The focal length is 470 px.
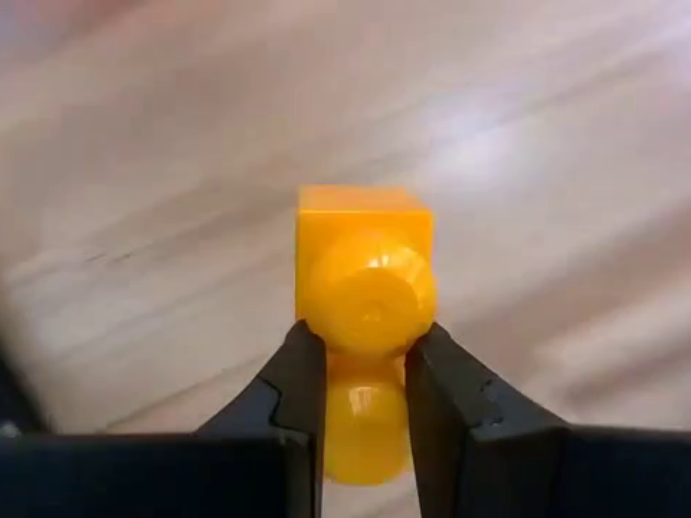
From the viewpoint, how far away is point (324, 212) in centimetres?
9.6

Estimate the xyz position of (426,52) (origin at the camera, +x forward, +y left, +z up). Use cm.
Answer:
(18.9, -3.2, 8.3)

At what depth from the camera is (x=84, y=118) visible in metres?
0.171

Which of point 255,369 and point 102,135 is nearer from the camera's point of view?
point 102,135

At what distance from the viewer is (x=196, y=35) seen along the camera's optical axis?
0.564 ft

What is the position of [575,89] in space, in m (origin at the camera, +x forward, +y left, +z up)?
(0.204, -0.097, 0.072)

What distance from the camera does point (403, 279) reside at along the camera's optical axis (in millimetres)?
88

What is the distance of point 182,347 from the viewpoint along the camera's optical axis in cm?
19.6

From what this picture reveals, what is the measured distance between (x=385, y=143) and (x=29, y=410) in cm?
18.1

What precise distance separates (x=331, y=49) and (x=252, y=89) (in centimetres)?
3.5

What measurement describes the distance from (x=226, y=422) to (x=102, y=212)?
14.9 centimetres

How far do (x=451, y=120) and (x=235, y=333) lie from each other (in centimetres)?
12.8

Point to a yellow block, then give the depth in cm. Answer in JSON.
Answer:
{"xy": [364, 274], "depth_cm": 8.7}

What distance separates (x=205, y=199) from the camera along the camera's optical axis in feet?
0.608

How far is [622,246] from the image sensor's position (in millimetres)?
224

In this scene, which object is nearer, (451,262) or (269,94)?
(269,94)

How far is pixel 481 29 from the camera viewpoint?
0.191 meters

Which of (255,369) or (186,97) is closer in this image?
(186,97)
